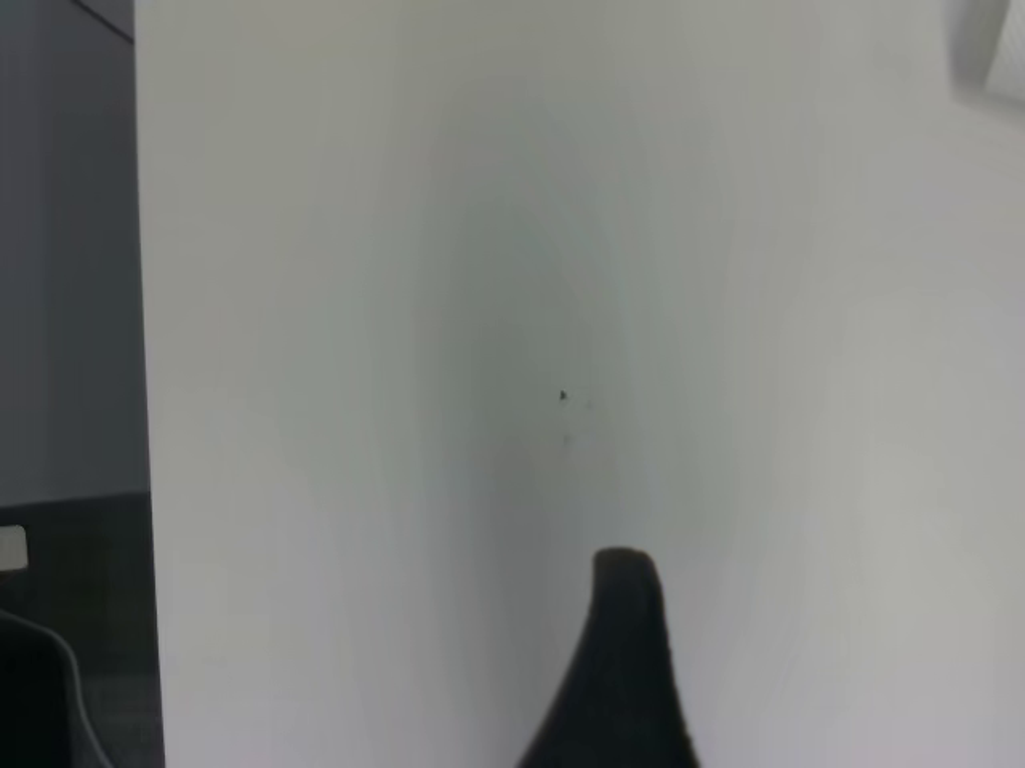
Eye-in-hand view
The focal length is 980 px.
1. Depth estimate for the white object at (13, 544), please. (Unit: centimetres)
135.3 centimeters
